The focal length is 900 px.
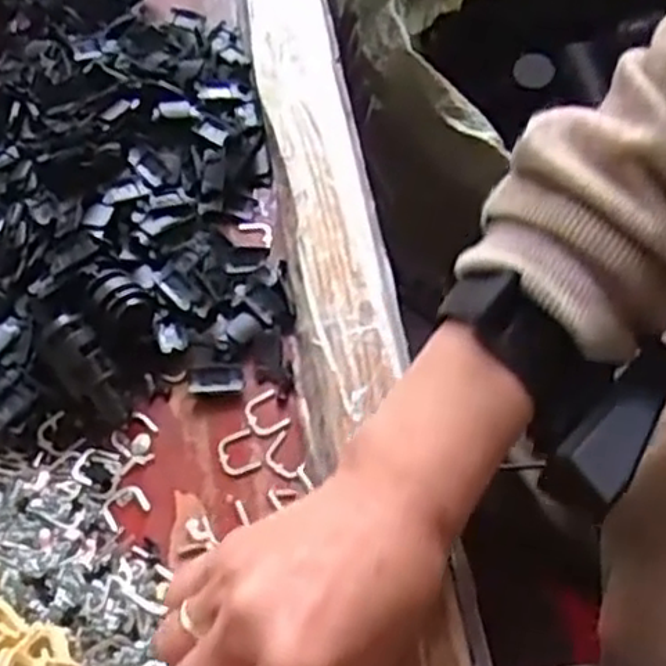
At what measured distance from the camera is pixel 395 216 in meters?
0.566

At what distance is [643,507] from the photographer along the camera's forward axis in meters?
0.395

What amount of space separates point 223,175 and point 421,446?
0.201 m

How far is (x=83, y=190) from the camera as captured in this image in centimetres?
43.5

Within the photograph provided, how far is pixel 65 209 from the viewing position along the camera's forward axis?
0.428 metres

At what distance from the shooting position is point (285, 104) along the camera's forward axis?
467 millimetres

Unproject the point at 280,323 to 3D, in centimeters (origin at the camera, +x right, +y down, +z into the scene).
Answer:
(-2.5, -0.5, 41.8)

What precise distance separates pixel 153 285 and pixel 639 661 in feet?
0.891

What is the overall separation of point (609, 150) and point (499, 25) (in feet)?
1.403

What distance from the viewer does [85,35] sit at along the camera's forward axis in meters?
0.496

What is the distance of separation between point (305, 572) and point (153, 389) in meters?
0.155

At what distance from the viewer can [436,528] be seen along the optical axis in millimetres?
305

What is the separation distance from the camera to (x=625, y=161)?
0.321 m

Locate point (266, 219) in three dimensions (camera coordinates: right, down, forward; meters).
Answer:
(-0.034, -0.057, 0.452)

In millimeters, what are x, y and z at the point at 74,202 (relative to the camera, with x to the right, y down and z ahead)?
(-125, -63, 431)

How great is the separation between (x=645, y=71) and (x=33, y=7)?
1.153 ft

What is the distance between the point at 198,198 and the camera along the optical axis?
44.9 cm

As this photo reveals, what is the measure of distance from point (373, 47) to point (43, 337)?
234 mm
